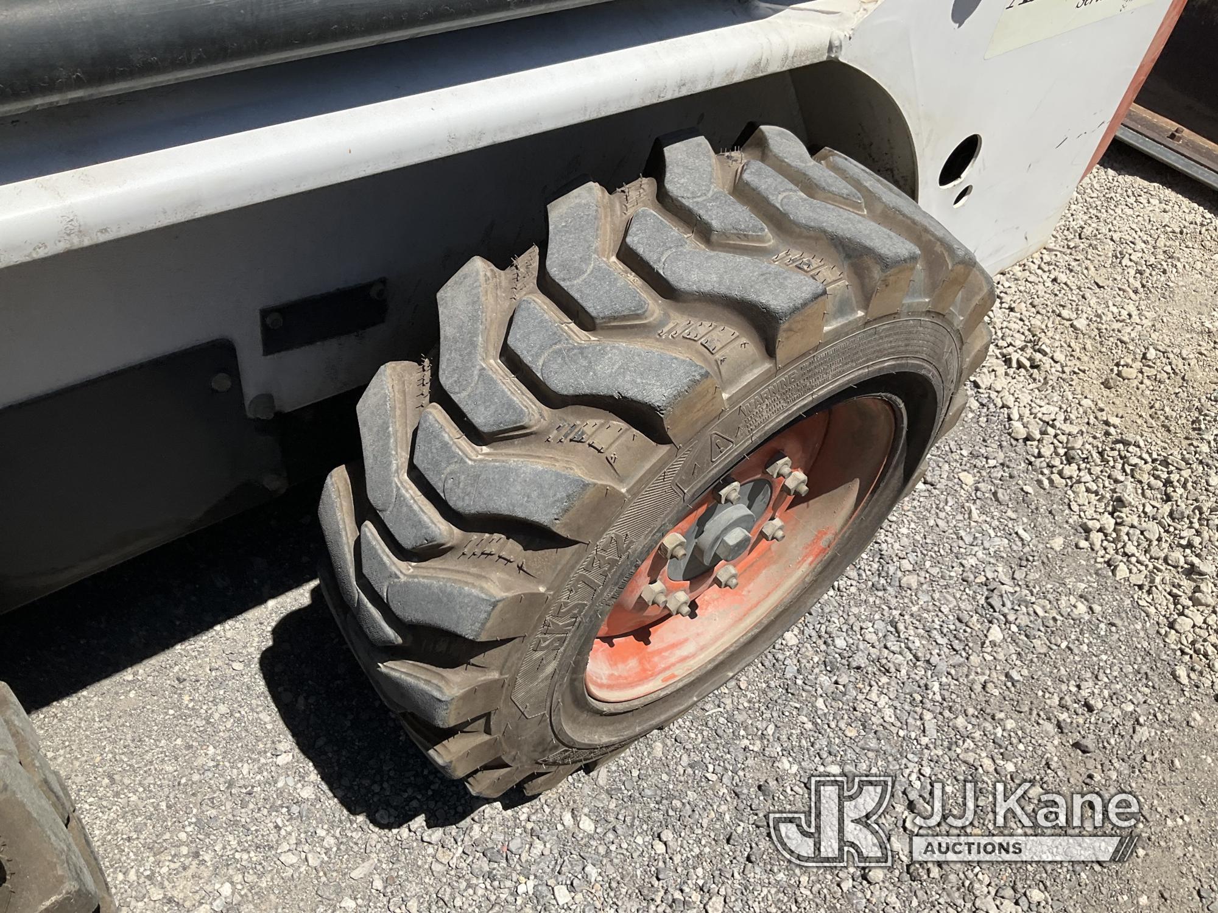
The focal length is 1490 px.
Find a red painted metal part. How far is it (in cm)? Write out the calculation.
Position in the image: (760, 570)
Endpoints: (597, 699), (889, 409)
Size in the image = √((889 − 597)² + (699 − 409)²) = 412 px
Real size ≈ 44.3 cm
Depth = focal length × real size ÷ size in the image = 1490 × 44.3 ÷ 412 = 160.2 cm
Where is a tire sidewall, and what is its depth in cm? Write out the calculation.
Position in the image: (675, 489)
Endpoints: (506, 748), (941, 318)
Size in the image = √((941 − 506)² + (748 − 318)²) = 612 px
Real size ≈ 56.0 cm
Depth = focal length × real size ÷ size in the image = 1490 × 56.0 ÷ 612 = 136.3 cm
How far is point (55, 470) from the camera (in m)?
1.306
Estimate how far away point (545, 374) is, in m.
1.251
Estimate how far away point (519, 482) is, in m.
1.237
